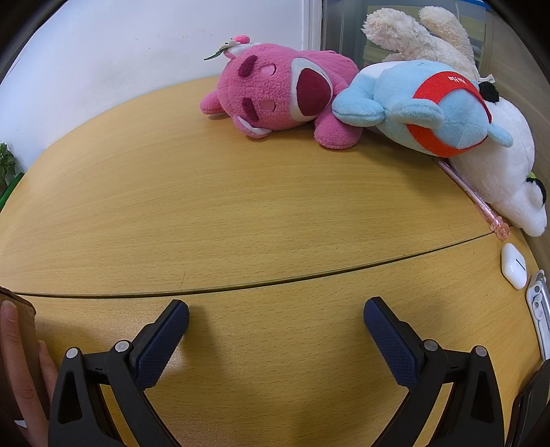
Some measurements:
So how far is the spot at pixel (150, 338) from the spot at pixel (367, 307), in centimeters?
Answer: 10.8 cm
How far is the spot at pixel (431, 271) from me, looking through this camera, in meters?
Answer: 0.123 m
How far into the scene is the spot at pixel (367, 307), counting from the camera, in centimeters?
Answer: 10.3 cm
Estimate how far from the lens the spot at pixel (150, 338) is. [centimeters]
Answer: 7.0 cm
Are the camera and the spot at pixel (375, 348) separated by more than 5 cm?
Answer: yes
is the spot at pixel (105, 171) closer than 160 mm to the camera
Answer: no
